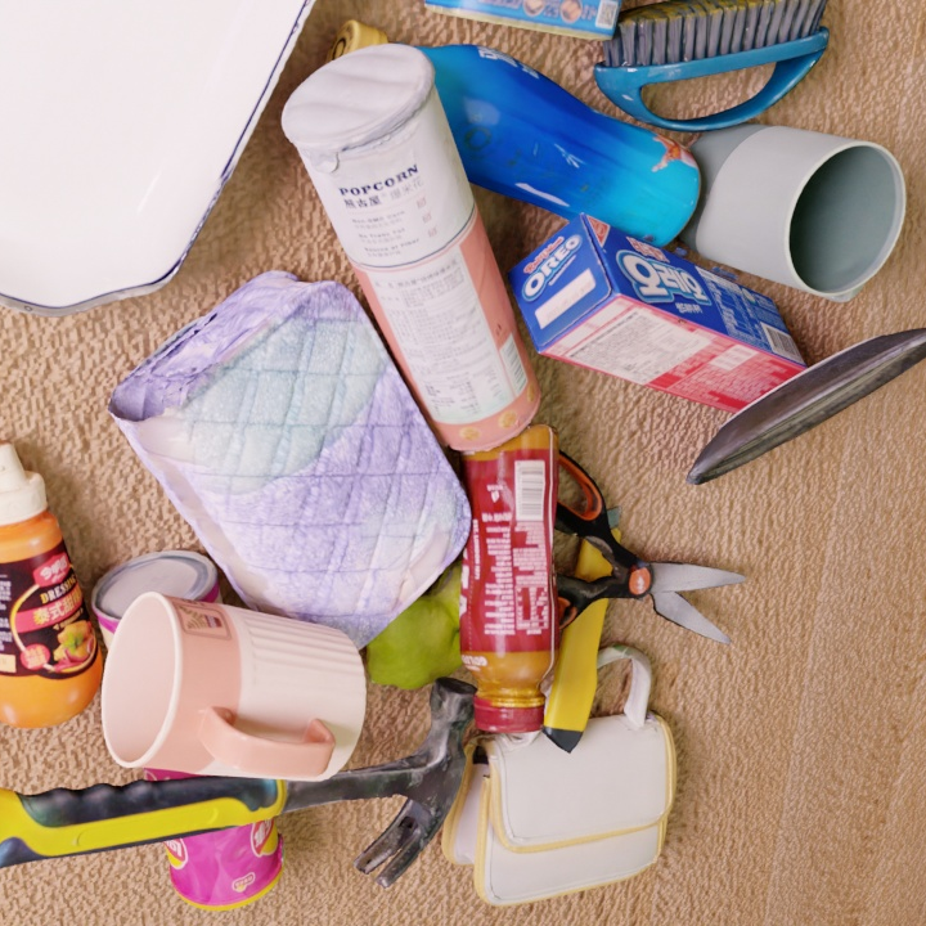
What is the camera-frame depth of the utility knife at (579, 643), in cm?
78.2
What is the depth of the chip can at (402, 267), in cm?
59.3
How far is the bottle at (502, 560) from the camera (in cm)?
68.1
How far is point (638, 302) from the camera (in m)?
0.63
